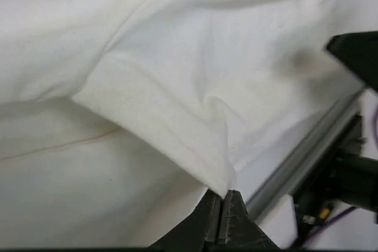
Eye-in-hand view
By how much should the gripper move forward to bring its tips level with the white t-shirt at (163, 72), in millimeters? Around 59mm.
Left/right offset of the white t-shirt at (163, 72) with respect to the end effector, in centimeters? Left: 3.4cm.
